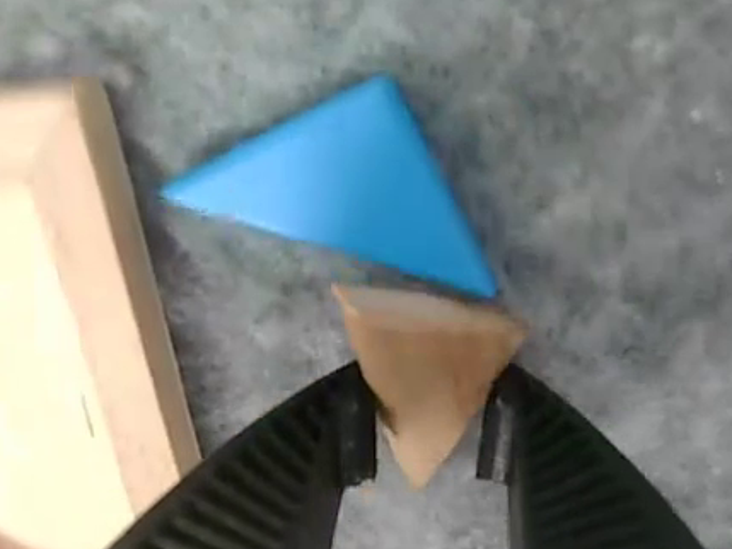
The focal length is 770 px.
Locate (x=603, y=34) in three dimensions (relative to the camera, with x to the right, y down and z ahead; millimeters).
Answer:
(31, -32, 99)

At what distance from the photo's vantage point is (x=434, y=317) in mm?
110

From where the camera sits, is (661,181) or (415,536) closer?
(661,181)

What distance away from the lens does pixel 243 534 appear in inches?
3.59

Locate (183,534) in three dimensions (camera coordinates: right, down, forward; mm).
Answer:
(-21, 30, 91)

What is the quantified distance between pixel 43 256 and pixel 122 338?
18 millimetres

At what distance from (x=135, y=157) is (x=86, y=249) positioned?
0.015 m

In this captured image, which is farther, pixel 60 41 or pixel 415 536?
pixel 415 536

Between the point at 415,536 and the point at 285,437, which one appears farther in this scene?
the point at 415,536

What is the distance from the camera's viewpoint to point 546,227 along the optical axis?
0.362 feet

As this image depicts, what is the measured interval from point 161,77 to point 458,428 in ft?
0.218

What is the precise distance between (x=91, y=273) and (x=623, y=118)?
3.03 inches

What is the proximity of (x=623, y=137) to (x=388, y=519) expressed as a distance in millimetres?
77

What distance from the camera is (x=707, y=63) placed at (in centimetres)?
9.8

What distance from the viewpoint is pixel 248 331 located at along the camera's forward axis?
0.124 metres

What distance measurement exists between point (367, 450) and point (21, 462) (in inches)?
2.48

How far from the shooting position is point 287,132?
0.102m

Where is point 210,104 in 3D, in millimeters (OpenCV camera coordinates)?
(-21, -24, 109)

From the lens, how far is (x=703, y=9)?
0.096 metres

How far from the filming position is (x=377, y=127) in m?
0.100

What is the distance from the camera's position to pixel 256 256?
118 millimetres
